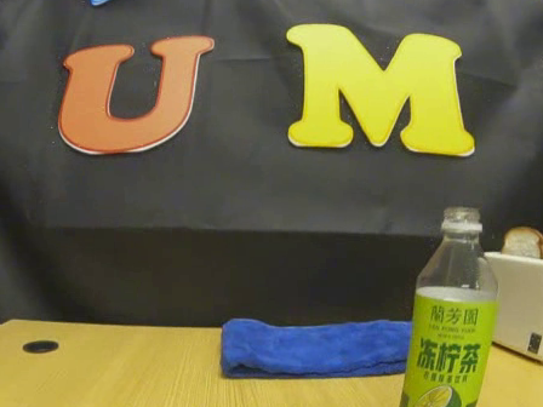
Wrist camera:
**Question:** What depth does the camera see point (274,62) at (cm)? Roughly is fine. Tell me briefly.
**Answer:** 66cm or so.

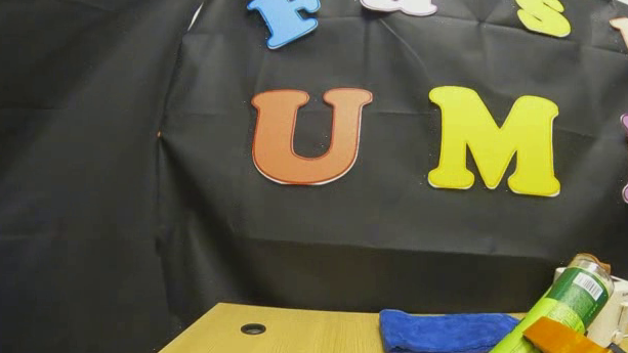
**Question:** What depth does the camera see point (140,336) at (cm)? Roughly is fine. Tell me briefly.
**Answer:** 66cm or so.

